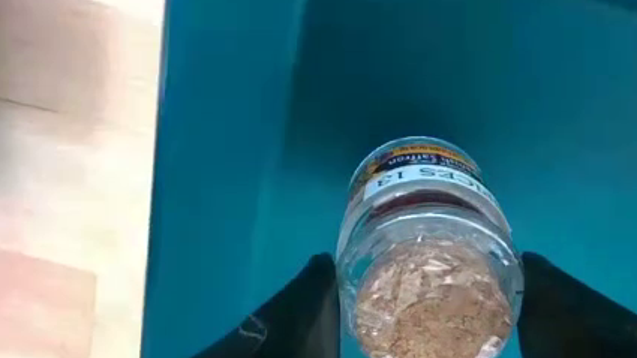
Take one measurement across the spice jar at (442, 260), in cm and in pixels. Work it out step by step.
True size ≈ 3.6 cm
Edges: (337, 260), (519, 260)
Apparent size = 519 - 337 = 182 px
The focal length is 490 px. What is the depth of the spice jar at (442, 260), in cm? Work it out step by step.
Depth = focal length × true size / apparent size = 490 × 3.6 / 182 = 9.7 cm
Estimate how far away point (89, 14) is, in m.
0.139
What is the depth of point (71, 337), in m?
0.178
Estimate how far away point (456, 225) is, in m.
0.094
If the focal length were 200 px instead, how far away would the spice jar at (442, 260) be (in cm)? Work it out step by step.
Depth = focal length × true size / apparent size = 200 × 3.6 / 182 = 4.0 cm
